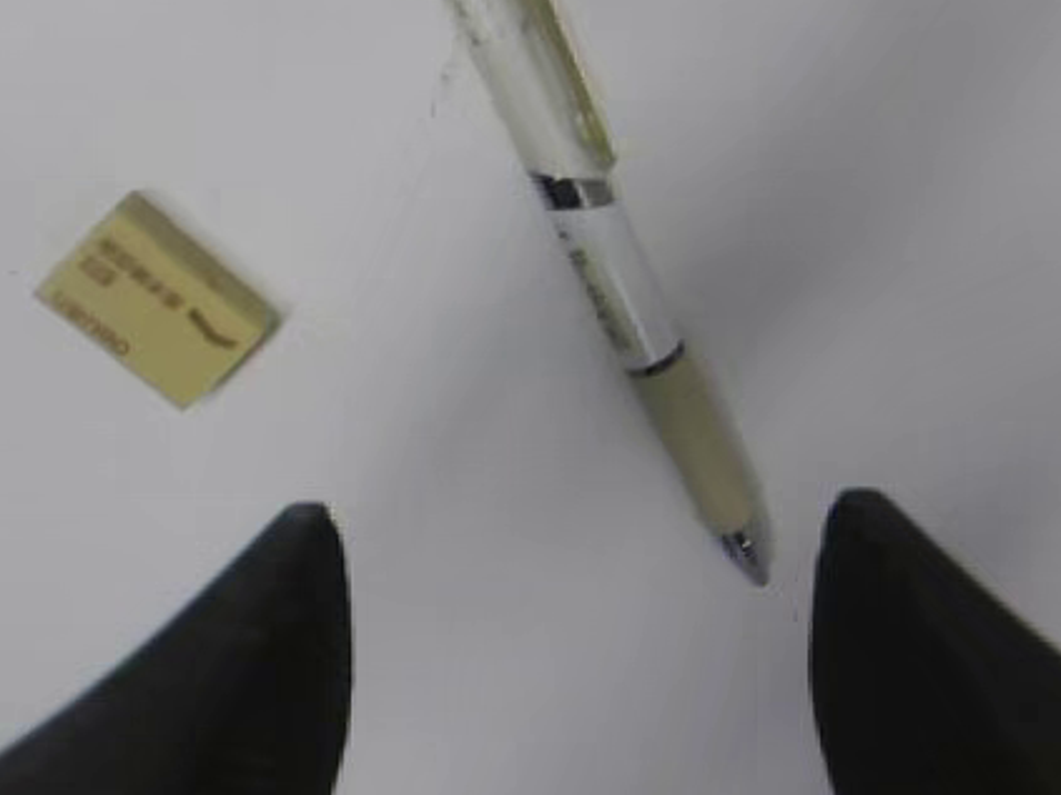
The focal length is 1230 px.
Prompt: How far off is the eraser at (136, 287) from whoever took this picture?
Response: 203 mm

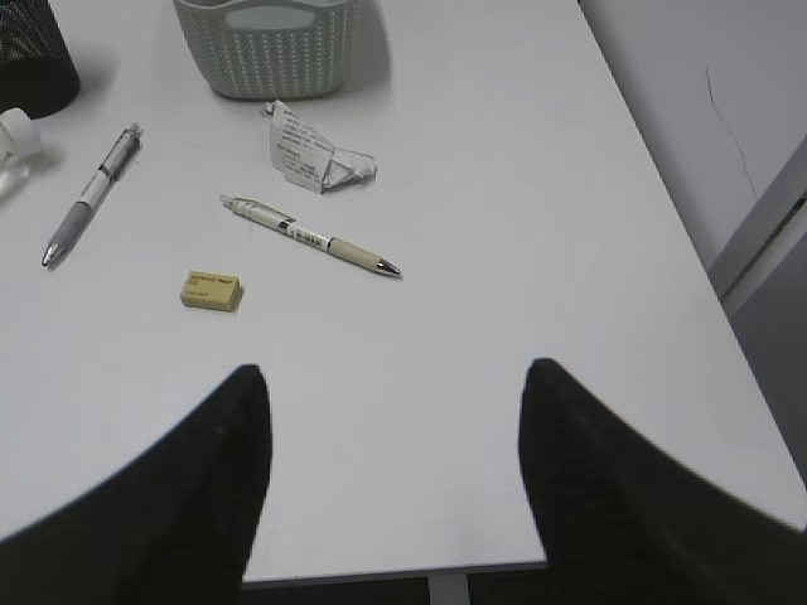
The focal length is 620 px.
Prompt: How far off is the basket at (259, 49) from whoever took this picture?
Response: 484 mm

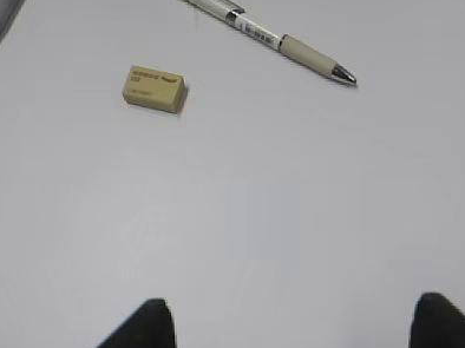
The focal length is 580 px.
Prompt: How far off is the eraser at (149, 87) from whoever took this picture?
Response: 349 mm

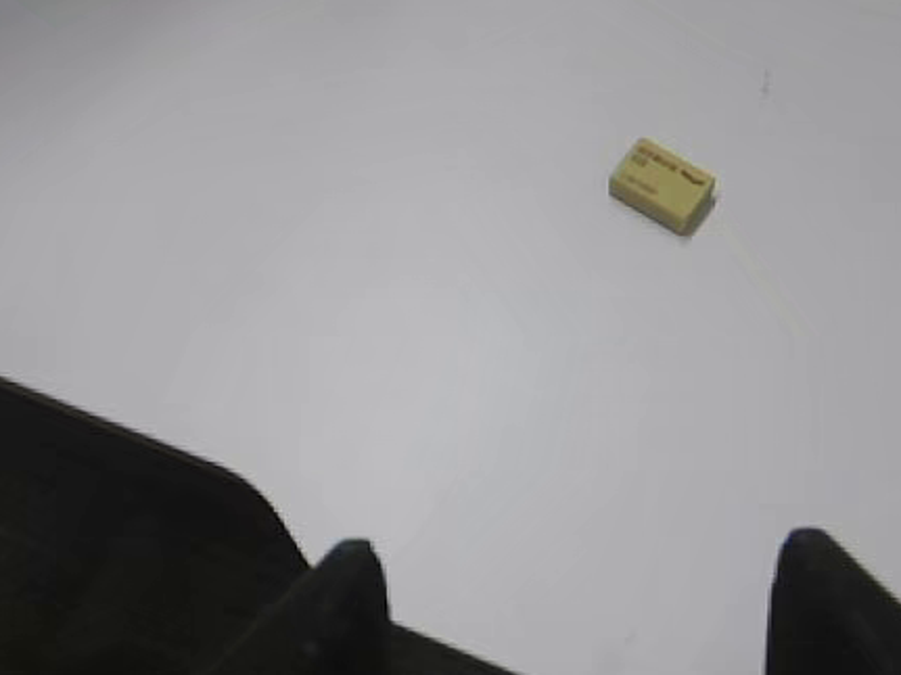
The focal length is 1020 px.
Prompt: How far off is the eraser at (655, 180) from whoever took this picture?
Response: 360 mm

